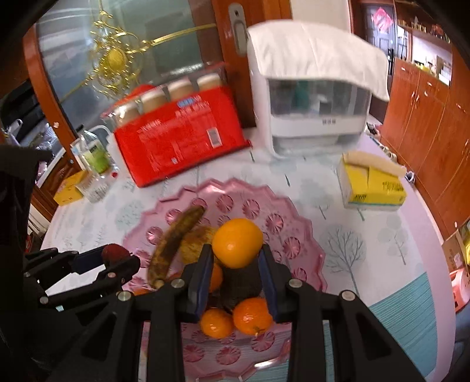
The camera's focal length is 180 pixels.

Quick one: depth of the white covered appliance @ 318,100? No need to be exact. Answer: approximately 278 millimetres
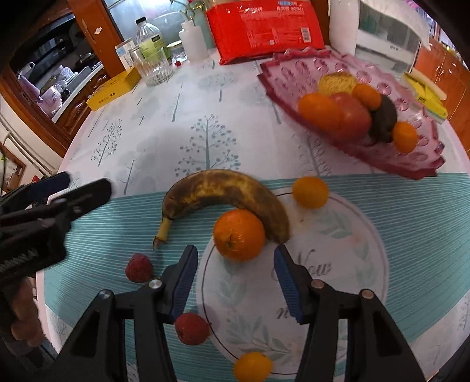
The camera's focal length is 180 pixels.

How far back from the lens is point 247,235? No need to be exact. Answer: approximately 136 millimetres
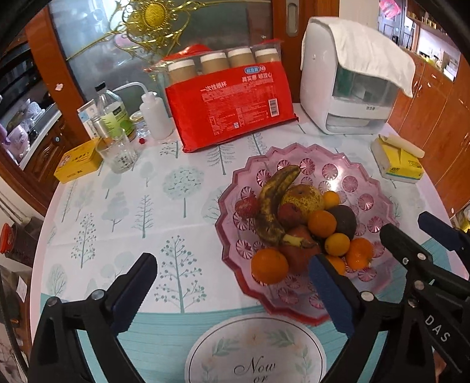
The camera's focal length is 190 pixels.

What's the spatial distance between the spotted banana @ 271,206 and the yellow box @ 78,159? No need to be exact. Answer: approximately 526 millimetres
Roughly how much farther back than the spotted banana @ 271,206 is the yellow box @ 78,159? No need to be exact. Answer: approximately 137 millimetres
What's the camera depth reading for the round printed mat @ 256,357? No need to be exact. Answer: approximately 184 millimetres
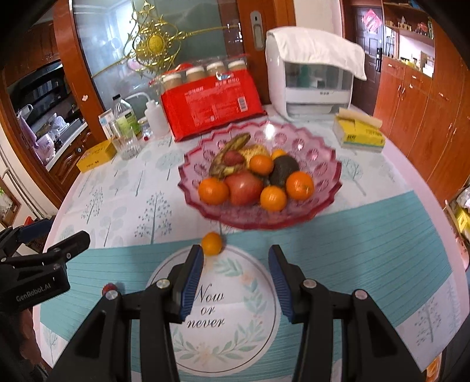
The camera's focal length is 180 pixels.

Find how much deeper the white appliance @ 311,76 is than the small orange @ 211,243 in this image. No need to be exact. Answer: approximately 129 millimetres
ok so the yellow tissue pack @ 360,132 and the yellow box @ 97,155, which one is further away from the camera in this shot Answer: the yellow box
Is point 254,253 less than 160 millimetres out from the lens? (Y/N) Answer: N
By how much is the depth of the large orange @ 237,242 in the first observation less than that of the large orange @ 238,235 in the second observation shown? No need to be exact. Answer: 29 millimetres
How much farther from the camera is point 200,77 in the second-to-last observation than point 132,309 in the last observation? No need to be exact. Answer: 254 millimetres
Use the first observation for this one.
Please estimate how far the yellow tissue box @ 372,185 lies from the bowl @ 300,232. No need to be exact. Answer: approximately 171 millimetres
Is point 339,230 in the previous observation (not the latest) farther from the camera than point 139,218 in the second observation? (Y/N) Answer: Y
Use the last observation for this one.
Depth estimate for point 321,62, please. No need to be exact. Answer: approximately 309 millimetres
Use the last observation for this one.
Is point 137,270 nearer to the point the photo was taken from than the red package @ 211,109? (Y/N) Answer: Y
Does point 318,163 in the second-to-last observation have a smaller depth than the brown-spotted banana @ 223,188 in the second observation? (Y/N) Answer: N
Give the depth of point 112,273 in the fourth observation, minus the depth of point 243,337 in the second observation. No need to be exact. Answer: 121 millimetres
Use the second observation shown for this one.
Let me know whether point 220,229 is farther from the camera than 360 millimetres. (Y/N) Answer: N
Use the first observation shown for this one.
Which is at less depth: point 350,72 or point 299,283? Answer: point 299,283
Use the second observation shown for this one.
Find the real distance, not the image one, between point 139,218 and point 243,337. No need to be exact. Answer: approximately 179 millimetres
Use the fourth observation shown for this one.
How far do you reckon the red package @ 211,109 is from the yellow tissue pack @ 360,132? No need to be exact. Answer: approximately 403 millimetres
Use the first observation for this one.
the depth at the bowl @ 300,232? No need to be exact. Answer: approximately 214 millimetres
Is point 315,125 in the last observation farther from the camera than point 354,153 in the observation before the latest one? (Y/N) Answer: Y
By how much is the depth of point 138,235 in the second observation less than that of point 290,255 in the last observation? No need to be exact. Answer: 55 millimetres
